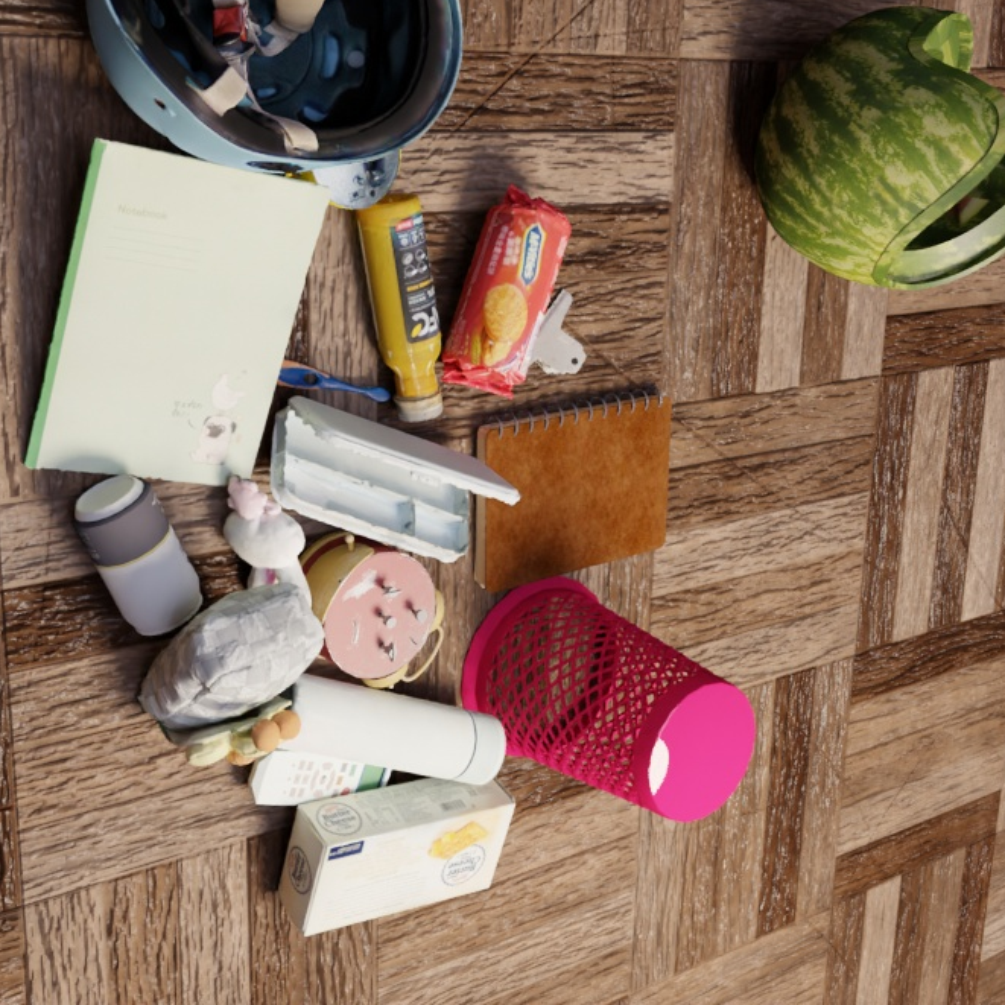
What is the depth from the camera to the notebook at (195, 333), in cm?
103.4
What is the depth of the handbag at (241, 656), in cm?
107.8
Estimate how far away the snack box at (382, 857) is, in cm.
126.4
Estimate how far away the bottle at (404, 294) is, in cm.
116.0
